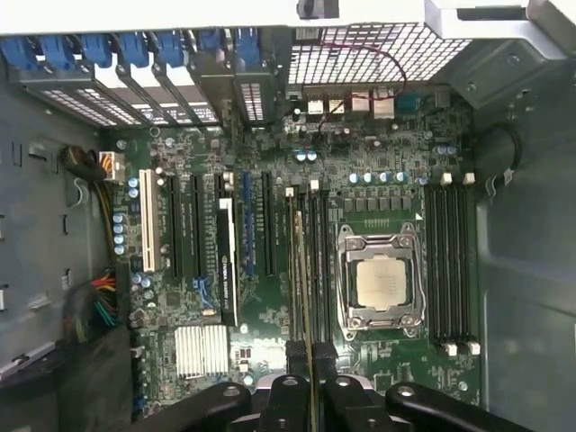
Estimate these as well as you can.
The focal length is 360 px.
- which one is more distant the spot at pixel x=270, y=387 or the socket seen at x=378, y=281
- the socket seen at x=378, y=281
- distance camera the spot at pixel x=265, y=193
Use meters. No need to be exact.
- about 0.31m
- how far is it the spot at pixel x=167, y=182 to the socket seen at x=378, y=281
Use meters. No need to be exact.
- about 0.20m
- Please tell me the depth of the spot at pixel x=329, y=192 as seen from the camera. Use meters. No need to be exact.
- about 0.32m
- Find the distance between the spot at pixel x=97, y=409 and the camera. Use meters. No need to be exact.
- about 0.24m
